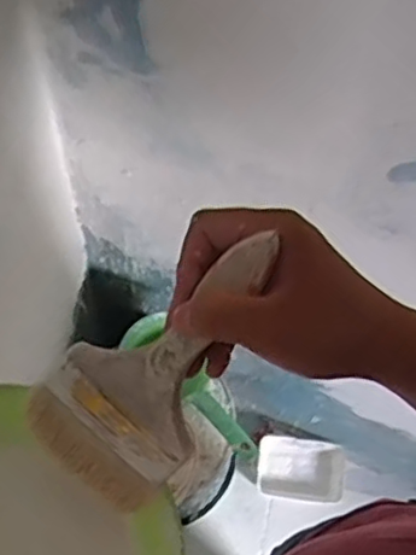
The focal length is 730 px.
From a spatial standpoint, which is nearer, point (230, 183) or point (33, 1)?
point (33, 1)

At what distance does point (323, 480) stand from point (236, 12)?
1.107 meters

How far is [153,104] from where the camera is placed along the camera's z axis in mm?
694

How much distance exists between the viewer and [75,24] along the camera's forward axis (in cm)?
64.9

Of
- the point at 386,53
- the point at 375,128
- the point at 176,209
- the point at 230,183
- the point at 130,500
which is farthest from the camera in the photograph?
the point at 176,209

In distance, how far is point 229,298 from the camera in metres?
0.365

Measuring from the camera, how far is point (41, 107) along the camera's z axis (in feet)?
2.624

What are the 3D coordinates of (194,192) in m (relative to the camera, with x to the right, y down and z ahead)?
(-0.016, -0.088, 0.800)

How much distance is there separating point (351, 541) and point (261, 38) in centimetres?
36.7

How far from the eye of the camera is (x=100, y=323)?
122.0 centimetres

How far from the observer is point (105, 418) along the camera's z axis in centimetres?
41.9

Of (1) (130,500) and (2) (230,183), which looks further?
(2) (230,183)

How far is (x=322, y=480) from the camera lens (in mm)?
1464

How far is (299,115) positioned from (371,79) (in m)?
0.077

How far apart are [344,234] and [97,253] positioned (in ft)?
1.574

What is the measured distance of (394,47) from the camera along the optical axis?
0.527m

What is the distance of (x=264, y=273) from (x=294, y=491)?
118.0 cm

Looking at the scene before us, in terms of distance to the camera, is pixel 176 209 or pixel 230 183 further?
pixel 176 209

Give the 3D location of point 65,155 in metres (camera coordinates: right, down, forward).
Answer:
(-0.168, -0.140, 0.869)

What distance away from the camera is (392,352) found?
0.379 m

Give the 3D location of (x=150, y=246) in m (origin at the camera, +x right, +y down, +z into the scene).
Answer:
(-0.079, -0.039, 0.991)

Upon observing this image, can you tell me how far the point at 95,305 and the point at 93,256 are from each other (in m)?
0.116

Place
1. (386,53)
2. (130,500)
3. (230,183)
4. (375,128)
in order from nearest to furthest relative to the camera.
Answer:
(130,500)
(386,53)
(375,128)
(230,183)
